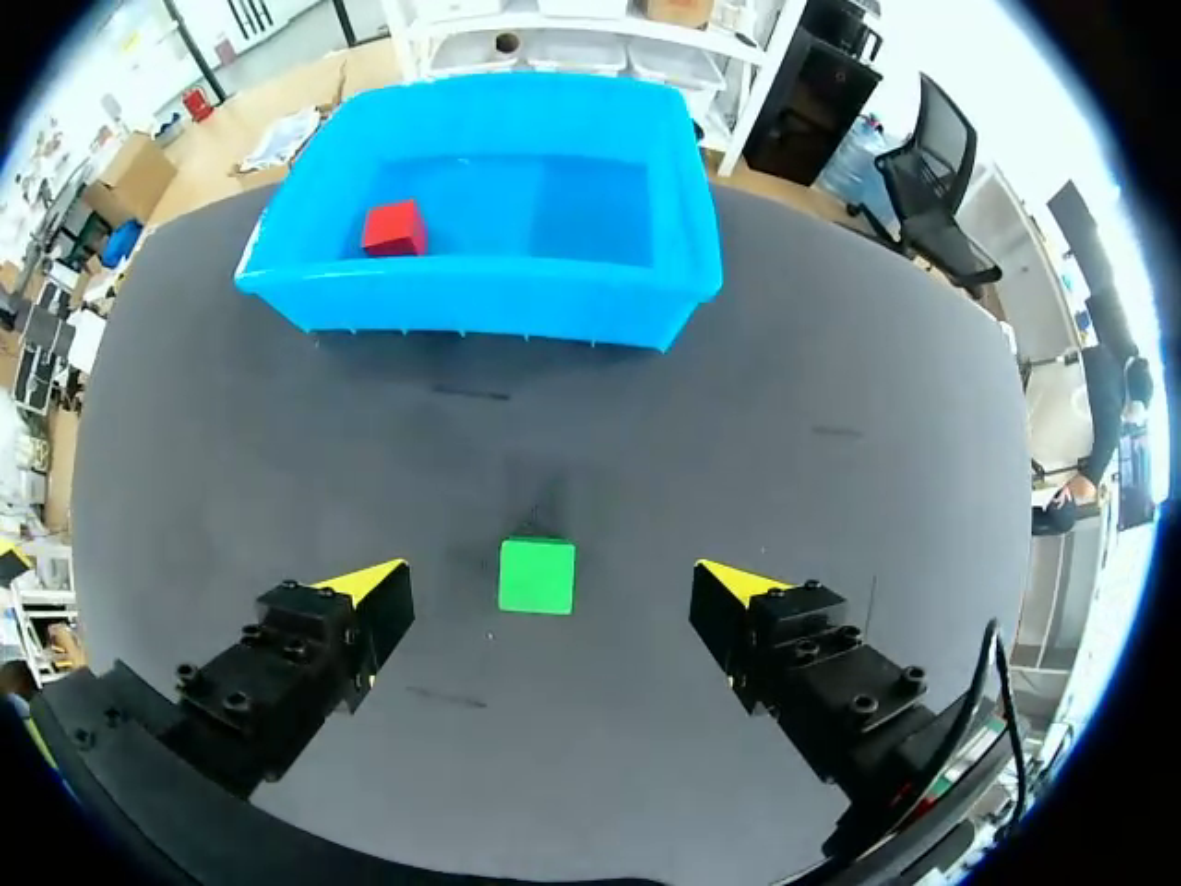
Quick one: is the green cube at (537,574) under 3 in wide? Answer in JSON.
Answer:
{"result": true}
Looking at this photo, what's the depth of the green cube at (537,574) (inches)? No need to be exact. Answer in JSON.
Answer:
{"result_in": 6}
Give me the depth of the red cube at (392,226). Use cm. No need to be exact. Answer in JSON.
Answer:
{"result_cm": 18}
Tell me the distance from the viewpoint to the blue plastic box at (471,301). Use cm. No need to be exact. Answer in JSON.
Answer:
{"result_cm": 16}
